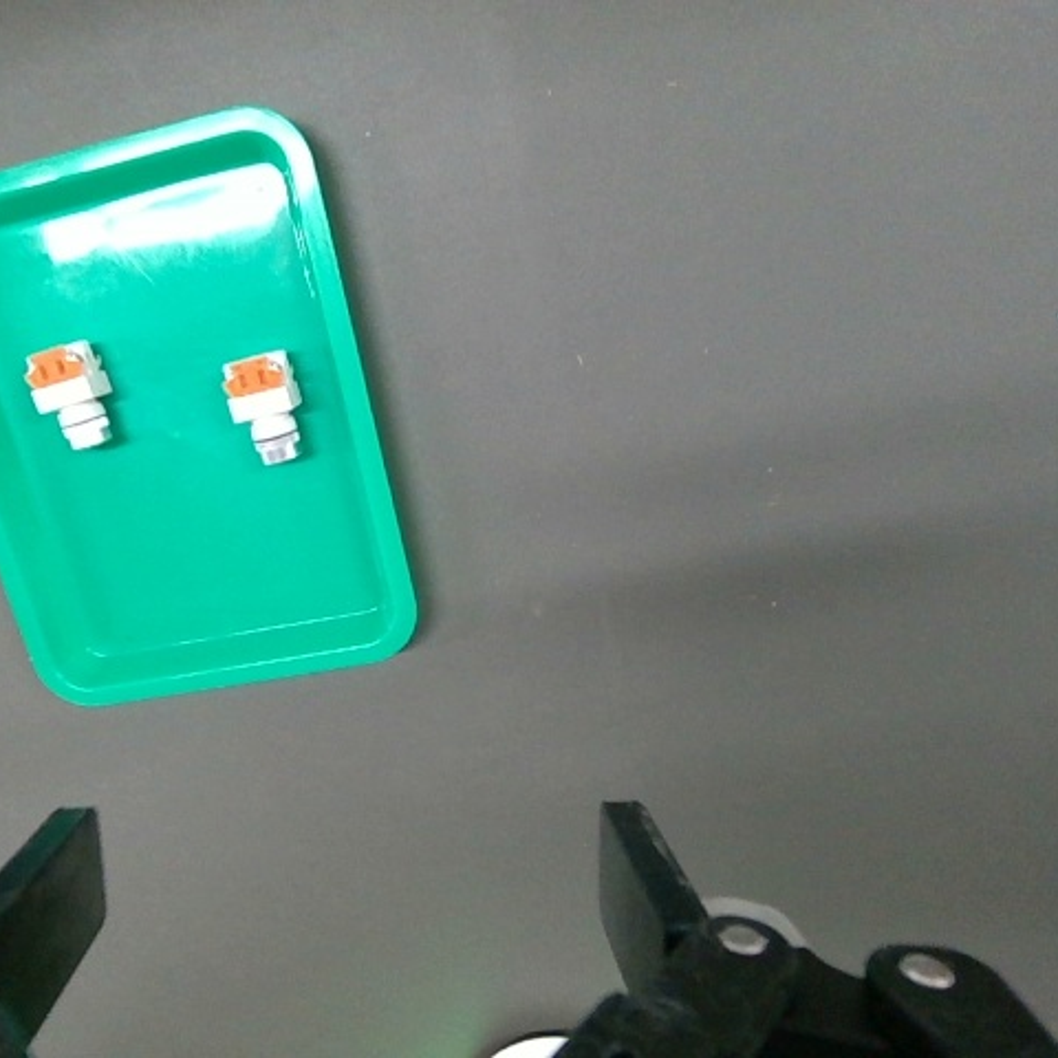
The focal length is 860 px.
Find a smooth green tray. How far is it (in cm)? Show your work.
Pixel: (168, 563)
Edge pixels: (83, 148), (223, 683)
Size in the image = sqrt((223 - 83)**2 + (683 - 148)**2) = 553 px
Real size ~ 33.1 cm
Distance from the camera = focal length * real size / size in the image = 860 * 33.1 / 553 = 51.5 cm
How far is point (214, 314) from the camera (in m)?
0.518
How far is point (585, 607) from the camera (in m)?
0.549
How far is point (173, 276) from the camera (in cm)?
51.4
